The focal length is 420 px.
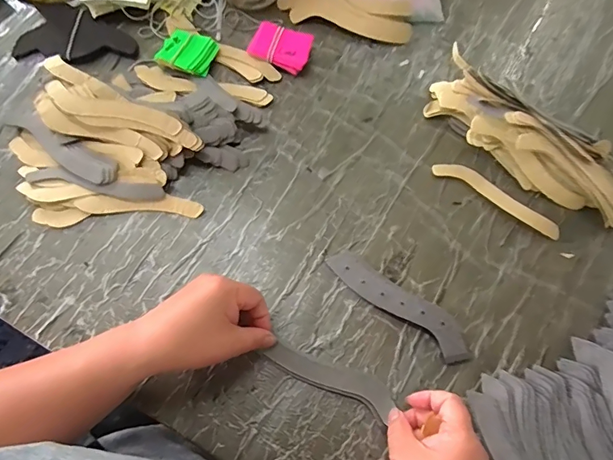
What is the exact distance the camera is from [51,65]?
46.8 centimetres

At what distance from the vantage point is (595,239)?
450mm

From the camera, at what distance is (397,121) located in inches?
19.93

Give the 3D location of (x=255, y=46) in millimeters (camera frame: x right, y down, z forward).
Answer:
(-61, -216, 529)

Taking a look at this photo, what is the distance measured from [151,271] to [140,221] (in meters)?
0.059

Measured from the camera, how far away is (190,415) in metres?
0.370

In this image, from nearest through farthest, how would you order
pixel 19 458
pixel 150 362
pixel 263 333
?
pixel 19 458 < pixel 150 362 < pixel 263 333

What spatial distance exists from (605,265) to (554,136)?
14.4 centimetres

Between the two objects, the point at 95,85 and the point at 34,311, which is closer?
the point at 34,311

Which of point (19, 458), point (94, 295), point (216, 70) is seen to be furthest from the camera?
point (216, 70)

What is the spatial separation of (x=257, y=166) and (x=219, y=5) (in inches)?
9.23

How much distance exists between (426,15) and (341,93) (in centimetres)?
15.7

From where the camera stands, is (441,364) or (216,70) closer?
(441,364)

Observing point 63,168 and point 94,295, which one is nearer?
point 94,295

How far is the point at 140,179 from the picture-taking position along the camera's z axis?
45.3 centimetres

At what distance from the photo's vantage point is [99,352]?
12.53 inches

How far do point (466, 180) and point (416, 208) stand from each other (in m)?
0.066

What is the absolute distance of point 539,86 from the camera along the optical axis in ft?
1.740

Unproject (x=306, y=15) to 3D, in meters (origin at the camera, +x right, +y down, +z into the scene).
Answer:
(0.000, -0.263, 0.558)

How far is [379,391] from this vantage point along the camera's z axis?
14.76 inches

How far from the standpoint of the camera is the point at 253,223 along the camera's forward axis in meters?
0.451

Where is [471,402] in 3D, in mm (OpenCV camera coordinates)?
(153, 162, 375)

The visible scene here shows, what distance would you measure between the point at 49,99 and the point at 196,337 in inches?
12.82
